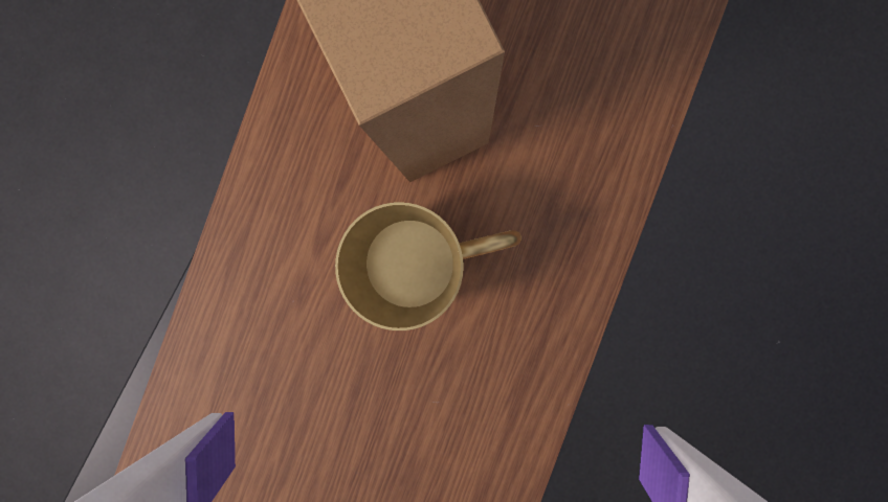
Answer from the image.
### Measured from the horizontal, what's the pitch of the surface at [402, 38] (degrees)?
0°

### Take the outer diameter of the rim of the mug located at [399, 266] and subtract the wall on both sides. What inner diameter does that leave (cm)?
7 cm

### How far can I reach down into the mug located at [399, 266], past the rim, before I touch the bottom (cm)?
6 cm

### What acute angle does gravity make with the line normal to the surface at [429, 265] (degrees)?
0°

